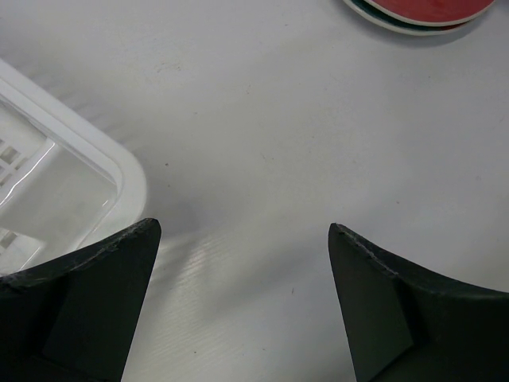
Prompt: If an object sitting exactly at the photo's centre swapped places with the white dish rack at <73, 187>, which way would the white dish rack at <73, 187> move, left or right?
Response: Right.

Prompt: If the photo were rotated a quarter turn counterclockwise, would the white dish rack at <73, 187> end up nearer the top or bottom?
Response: Bottom.

